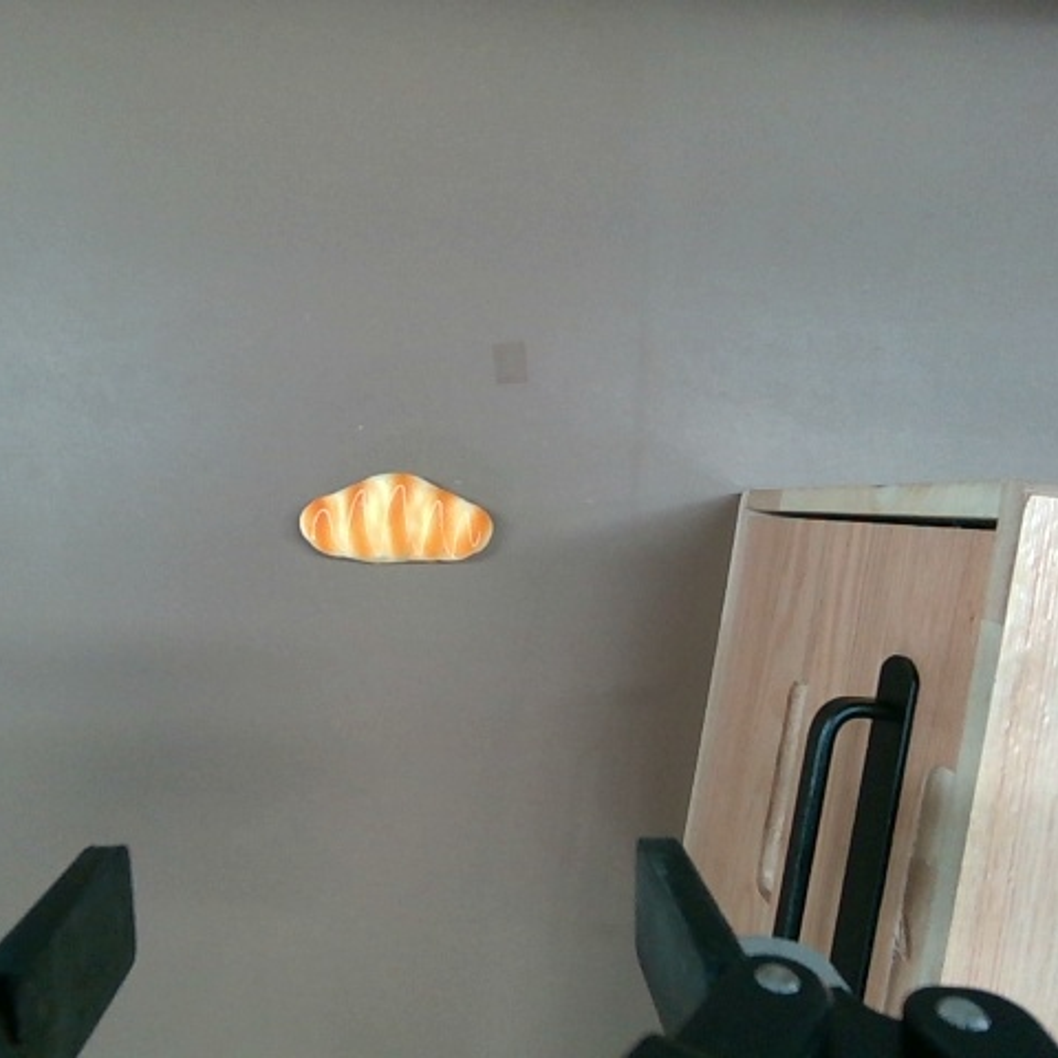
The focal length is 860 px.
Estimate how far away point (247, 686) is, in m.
0.636
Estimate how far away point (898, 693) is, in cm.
36.0
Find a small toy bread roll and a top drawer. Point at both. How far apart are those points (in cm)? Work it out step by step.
Small toy bread roll: pixel (397, 521), depth: about 59.2 cm
Top drawer: pixel (785, 662), depth: about 49.5 cm
Offset across the image: about 24.5 cm
Depth offset = 59.2 - 49.5 = 9.7 cm
Total distance = sqrt(offset across the image^2 + depth offset^2) = sqrt(24.5^2 + 9.7^2) = 26.4 cm
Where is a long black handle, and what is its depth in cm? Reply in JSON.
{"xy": [871, 821], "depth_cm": 36.7}
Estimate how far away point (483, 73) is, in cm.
61.0
